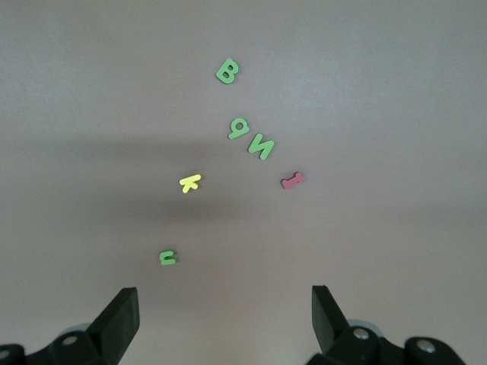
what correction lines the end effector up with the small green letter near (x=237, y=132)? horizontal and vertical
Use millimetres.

3 millimeters to the right / 103 millimeters up

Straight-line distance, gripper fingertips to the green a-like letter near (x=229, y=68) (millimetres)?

344 millimeters

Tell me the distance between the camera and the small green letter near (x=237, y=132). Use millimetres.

439 millimeters

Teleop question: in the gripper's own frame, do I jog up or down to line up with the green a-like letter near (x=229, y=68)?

up

